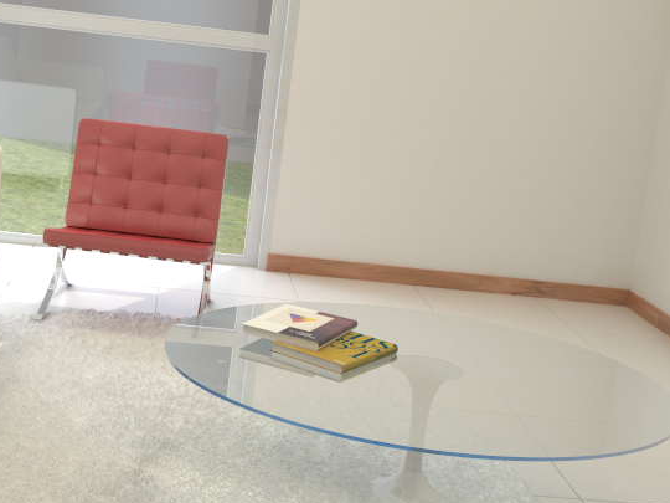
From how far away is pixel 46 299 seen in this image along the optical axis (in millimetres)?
4729

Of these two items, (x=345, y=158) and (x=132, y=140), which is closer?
(x=132, y=140)

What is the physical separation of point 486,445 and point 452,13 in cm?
356

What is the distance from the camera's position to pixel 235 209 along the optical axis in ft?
19.8

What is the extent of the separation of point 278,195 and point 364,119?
0.62m

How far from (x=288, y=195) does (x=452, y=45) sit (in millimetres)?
1204

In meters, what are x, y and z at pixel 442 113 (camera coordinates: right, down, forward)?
(0.58, -0.75, 5.99)

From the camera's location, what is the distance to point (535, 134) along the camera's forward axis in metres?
6.08

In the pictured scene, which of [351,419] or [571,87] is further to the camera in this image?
[571,87]

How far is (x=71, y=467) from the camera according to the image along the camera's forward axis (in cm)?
326

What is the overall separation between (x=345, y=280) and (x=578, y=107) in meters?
1.60

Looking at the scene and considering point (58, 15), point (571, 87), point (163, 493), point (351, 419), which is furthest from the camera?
point (571, 87)

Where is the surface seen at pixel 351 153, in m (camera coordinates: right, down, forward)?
(0.09, -0.53, 5.97)

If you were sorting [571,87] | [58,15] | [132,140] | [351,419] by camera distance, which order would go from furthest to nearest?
1. [571,87]
2. [58,15]
3. [132,140]
4. [351,419]

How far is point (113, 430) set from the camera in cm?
357

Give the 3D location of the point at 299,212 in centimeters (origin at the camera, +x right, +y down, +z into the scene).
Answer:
(-19, -21, 601)

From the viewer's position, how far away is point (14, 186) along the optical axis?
584 centimetres

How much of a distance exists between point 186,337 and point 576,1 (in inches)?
140

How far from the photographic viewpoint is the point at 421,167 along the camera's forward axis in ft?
19.8

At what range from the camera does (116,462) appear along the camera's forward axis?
131 inches

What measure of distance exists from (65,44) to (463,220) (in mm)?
2372

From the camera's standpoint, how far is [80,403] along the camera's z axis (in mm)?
3752

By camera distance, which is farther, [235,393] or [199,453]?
[199,453]
